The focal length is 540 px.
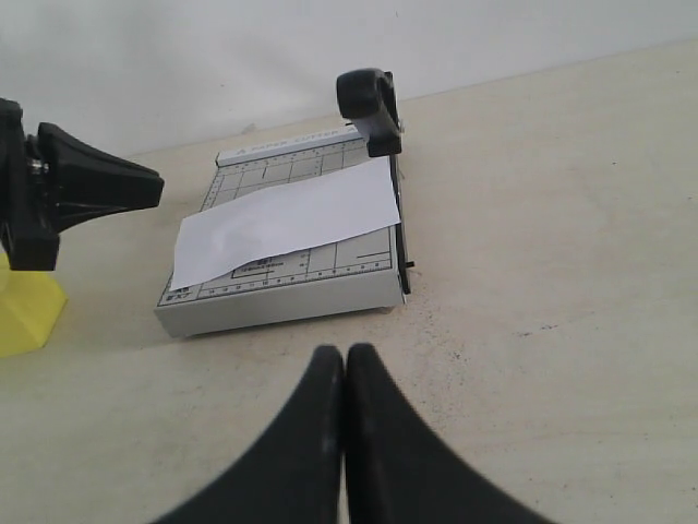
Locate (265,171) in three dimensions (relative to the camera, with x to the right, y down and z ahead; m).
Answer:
(-0.079, -0.065, 0.517)

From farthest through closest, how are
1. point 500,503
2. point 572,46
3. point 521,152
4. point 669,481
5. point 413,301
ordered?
1. point 572,46
2. point 521,152
3. point 413,301
4. point 669,481
5. point 500,503

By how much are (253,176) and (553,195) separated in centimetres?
27.0

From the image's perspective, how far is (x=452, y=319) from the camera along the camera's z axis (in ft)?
1.179

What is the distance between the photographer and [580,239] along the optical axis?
1.278 feet

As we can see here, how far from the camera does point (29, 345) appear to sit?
44.4 centimetres

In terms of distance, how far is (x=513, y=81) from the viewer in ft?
2.055

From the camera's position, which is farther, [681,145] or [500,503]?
[681,145]

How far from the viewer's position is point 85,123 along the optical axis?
71.2 cm

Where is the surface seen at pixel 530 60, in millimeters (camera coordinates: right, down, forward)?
(211, -206, 623)

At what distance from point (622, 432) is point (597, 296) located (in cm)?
9.7

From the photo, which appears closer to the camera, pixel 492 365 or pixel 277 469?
pixel 277 469

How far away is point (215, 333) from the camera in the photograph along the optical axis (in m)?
0.408

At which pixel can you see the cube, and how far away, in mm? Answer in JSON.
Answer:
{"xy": [24, 311], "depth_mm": 434}

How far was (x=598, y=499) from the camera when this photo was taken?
0.250 m

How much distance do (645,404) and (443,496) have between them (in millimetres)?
264

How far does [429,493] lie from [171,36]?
2.175 feet

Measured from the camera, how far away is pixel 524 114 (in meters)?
0.556
